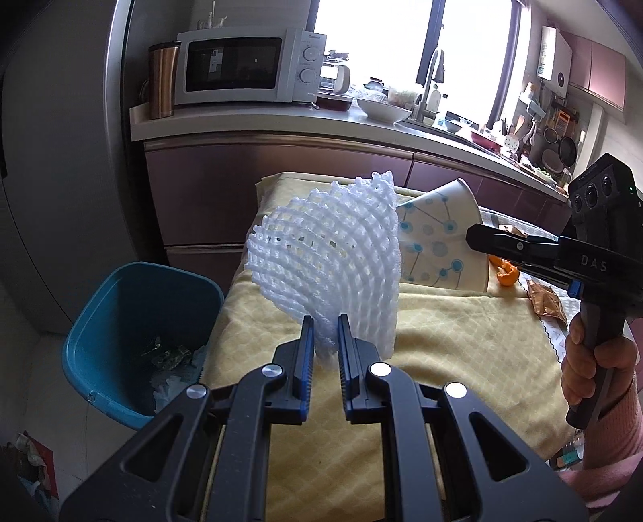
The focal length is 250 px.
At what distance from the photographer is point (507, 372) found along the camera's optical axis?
175mm

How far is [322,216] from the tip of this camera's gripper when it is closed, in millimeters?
60

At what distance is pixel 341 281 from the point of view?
4.96 inches

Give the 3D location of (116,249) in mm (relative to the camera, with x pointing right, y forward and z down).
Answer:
(-539, 477, -28)

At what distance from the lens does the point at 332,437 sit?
128mm

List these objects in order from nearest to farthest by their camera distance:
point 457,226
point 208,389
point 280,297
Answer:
point 208,389 < point 280,297 < point 457,226

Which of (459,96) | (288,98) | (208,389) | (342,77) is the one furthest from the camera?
(459,96)

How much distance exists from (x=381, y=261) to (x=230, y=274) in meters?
0.69

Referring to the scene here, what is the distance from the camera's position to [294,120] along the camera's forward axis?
496mm

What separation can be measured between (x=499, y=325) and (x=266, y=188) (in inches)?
16.23

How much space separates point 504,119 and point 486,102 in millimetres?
174

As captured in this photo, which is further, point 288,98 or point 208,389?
point 288,98

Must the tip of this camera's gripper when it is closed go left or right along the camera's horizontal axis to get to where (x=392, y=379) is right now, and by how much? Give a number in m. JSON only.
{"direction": "right", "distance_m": 0.023}

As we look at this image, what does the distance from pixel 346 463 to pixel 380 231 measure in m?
0.14

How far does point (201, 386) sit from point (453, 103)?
1.72 m

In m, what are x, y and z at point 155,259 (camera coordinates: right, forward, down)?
(-0.505, 0.621, 0.000)

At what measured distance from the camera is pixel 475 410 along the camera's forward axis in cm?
5.4

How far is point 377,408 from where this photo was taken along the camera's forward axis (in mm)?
65

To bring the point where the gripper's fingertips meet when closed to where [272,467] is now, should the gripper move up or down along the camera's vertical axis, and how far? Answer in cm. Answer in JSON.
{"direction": "down", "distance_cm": 8.9}

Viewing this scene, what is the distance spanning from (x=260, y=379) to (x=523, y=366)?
0.27m

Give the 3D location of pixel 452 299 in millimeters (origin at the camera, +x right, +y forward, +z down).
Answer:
(141, 242, 43)

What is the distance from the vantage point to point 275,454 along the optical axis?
0.11 meters

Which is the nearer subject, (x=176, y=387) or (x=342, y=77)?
(x=176, y=387)

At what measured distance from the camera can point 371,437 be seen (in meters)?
0.13

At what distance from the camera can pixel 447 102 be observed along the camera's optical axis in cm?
103.3

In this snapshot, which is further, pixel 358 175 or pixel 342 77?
pixel 342 77

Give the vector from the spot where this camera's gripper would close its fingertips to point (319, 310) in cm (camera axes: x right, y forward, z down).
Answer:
(-0.2, -0.7, -0.9)
